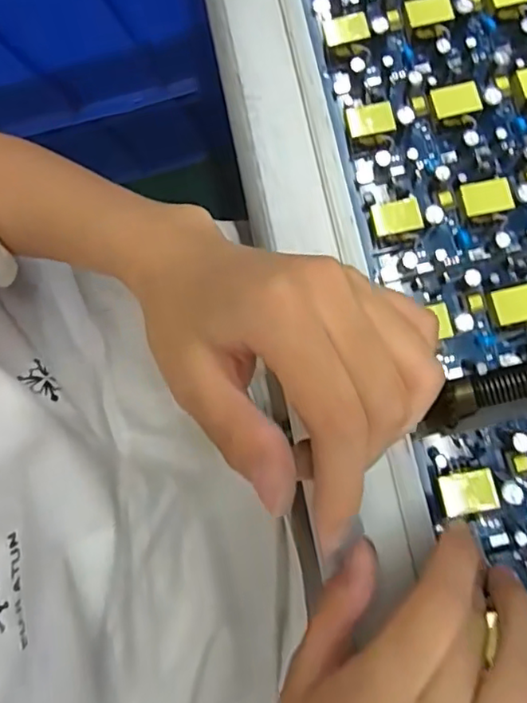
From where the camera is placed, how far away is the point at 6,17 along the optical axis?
20.52 inches

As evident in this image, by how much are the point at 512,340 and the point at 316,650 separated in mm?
143

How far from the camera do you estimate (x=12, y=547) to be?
27.1 cm

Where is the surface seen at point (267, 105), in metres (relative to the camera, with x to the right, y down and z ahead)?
(0.002, -0.124, 0.265)

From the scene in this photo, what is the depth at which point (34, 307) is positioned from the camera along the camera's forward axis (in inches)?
15.51

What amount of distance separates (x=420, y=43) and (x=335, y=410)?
7.92 inches

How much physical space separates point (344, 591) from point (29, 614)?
0.430 feet

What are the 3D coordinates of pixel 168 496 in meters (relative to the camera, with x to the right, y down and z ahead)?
(-0.056, 0.078, 0.398)

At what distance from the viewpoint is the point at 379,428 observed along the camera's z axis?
0.180m

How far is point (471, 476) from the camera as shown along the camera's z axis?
25.1cm

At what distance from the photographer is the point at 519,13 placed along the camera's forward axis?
0.805 ft

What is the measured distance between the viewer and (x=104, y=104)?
74.5cm

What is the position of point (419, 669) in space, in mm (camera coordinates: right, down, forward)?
(50, 93, 209)

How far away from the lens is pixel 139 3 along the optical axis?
21.10 inches

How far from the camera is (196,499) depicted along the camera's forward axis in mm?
411

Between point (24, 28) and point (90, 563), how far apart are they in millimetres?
510
